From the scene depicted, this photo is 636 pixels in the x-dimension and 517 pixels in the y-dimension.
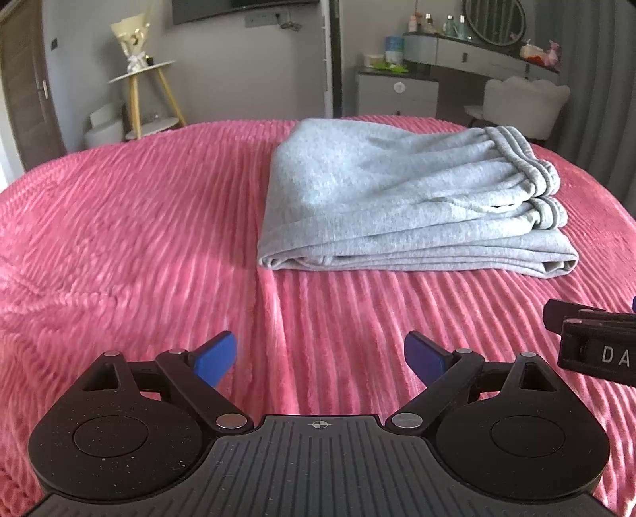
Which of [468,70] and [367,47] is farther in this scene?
[367,47]

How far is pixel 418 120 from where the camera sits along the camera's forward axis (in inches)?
23.24

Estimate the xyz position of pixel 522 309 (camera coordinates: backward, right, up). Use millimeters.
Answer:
(-209, 172, -37)

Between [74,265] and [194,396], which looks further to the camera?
[74,265]

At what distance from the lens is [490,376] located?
3.31 inches

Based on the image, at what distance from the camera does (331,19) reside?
1.151 metres

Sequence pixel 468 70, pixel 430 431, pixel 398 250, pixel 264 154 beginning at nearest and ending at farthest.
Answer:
pixel 430 431, pixel 398 250, pixel 264 154, pixel 468 70

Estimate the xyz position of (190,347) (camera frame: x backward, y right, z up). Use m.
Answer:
(-0.203, -0.096, -0.061)

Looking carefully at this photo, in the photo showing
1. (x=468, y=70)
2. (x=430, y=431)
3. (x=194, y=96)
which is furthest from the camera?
(x=194, y=96)

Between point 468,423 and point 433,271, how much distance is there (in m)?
0.211

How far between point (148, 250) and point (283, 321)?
17.8cm

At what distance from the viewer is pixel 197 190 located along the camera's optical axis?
37.7 cm

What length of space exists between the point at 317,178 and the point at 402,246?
0.317 ft

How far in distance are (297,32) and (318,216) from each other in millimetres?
1811

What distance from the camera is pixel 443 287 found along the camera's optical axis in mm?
240

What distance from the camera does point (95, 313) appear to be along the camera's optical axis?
0.223 meters

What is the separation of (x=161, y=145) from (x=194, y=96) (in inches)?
60.89

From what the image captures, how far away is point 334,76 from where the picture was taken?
138.3cm

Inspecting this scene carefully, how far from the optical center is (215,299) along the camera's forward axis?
240mm

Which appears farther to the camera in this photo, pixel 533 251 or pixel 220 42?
pixel 220 42

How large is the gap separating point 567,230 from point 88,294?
58.6 centimetres

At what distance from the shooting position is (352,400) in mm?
175

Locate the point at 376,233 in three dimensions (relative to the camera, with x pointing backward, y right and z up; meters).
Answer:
(-0.229, 0.045, 0.025)
